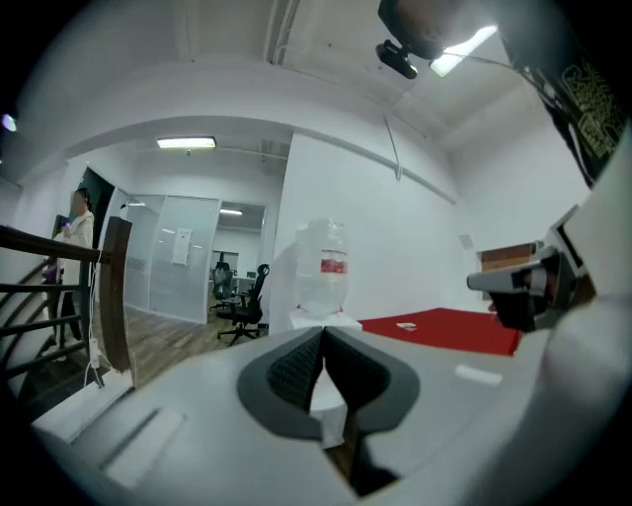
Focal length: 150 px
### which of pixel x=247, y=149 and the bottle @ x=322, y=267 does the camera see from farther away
Probably pixel x=247, y=149.

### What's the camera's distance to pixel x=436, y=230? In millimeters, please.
1390 millimeters.

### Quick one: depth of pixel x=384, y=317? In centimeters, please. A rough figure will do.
105 centimeters from the camera.

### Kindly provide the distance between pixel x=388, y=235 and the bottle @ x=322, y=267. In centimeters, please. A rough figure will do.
It's about 77 centimeters.

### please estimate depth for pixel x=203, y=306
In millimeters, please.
About 2211 millimeters from the camera.

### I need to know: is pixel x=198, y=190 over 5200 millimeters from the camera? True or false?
false

